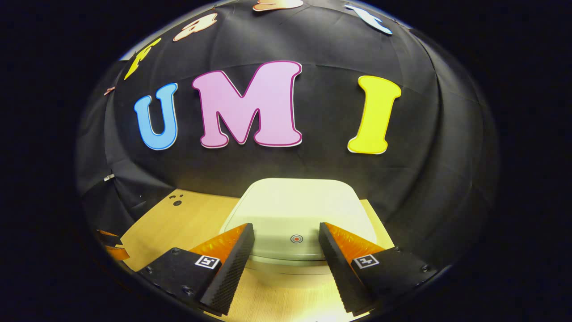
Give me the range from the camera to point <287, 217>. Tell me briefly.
Estimated at 179 mm.
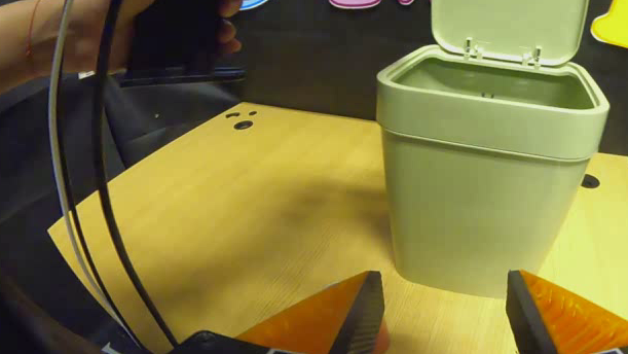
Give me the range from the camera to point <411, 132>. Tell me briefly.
Estimated at 248 mm.
